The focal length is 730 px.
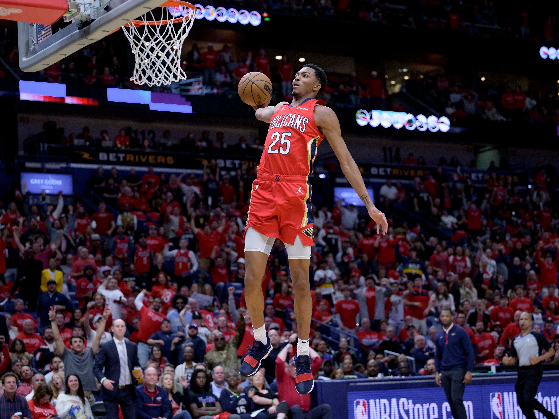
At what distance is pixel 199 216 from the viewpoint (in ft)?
62.1

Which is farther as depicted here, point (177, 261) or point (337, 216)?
point (337, 216)

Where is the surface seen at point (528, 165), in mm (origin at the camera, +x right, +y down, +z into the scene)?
(11099, -1971, 32843)

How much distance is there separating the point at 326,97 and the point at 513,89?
11821mm

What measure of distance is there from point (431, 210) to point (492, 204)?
9.09 feet

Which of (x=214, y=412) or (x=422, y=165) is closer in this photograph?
(x=214, y=412)

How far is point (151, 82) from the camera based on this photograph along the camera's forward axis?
7.36 metres

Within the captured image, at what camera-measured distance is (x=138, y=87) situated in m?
21.9

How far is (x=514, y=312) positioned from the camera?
17.6 m

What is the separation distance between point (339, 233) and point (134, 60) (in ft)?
24.2

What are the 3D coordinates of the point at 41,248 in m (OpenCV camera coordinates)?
(-4.92, 0.80, 15.01)

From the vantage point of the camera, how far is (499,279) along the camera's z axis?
19.6 metres

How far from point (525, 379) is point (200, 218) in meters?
9.31

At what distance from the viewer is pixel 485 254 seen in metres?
20.8

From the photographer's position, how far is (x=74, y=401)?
1075 centimetres

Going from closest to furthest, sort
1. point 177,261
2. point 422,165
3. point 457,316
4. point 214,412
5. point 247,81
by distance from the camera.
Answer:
1. point 247,81
2. point 214,412
3. point 457,316
4. point 177,261
5. point 422,165

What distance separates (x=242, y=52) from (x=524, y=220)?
12473 millimetres

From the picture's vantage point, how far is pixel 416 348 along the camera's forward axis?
1536 cm

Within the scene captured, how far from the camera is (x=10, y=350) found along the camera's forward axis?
11797mm

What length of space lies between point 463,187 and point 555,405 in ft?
39.7

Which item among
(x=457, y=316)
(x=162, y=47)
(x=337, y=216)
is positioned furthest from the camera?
(x=337, y=216)

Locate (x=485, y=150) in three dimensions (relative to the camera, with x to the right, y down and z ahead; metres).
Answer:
(9.16, -2.65, 32.77)

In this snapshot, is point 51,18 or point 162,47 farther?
point 162,47
